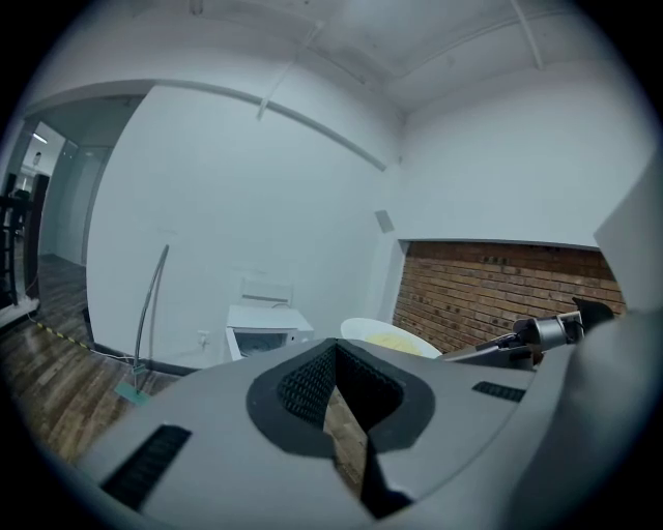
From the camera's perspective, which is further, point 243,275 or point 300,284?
point 300,284

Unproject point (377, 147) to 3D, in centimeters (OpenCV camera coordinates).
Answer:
(42.4, -112.7, 126.8)

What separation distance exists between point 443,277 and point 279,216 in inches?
52.44

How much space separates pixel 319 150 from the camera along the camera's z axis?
41.61 inches

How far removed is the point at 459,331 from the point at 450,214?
0.89 metres

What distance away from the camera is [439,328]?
106.0 centimetres

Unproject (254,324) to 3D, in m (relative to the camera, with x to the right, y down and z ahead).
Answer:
(-0.385, 0.294, 0.688)

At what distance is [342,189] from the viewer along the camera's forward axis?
1202 mm

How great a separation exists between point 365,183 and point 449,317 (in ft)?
4.36

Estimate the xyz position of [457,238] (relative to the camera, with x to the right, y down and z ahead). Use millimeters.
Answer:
(884, -185, 938)

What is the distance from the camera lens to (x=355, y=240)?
1330 mm

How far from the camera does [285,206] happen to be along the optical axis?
1.00 m

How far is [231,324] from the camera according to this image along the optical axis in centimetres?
61.8

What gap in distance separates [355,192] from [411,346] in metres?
1.32

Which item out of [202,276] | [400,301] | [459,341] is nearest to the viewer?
[202,276]

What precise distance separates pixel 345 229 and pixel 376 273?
20.73 inches

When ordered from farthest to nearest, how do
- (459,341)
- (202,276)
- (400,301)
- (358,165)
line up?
(400,301), (358,165), (459,341), (202,276)

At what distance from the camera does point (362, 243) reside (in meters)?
1.37

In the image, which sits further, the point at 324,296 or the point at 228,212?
the point at 324,296

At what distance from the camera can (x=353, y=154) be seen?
3.966ft

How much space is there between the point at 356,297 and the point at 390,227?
724 mm

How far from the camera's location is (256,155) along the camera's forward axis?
84.8 centimetres
